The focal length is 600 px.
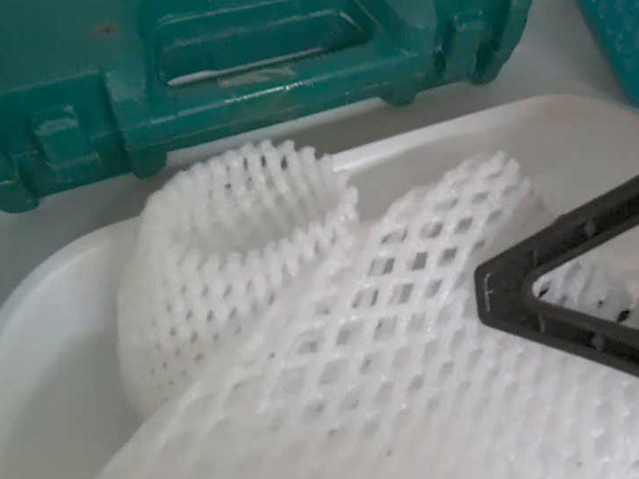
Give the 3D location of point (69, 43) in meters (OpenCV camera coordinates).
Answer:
(-0.081, -0.058, 0.225)

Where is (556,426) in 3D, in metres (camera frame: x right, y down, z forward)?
(0.064, 0.047, 0.148)

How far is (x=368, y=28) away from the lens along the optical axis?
0.884ft

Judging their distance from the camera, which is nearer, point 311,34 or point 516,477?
point 516,477

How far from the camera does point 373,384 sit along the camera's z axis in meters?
0.15

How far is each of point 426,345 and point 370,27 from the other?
0.527 feet

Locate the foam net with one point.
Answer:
(333,390)

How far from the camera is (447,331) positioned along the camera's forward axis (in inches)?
5.91

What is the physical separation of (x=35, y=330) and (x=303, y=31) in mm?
163

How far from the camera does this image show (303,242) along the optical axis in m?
0.15

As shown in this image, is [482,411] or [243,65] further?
[243,65]

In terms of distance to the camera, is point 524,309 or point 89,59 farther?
point 89,59

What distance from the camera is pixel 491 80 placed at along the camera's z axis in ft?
0.99

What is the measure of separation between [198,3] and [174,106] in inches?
1.67

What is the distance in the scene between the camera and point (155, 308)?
0.16 metres

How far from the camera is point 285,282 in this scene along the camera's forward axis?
15.0 cm

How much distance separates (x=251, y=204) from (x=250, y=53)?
5.16 inches

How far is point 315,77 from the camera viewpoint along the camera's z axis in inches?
9.89
